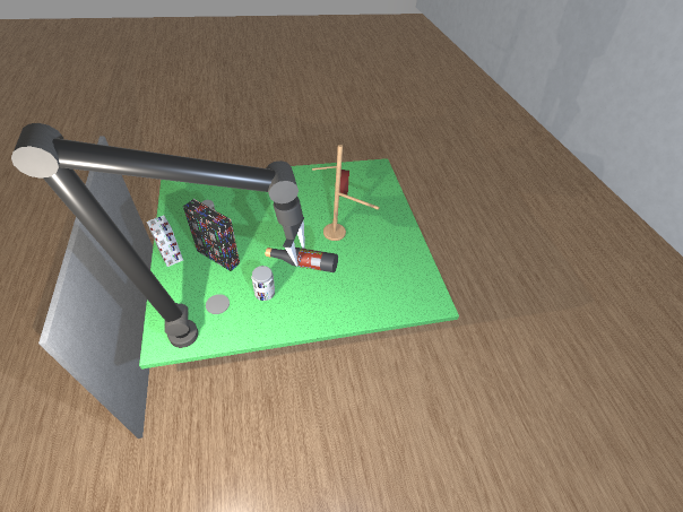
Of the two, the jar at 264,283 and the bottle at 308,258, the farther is the jar.
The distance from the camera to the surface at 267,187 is 102cm.
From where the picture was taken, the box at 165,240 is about 155cm away.
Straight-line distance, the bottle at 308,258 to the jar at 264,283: 30cm.
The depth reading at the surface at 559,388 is 211cm.
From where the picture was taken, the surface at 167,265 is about 164cm away.
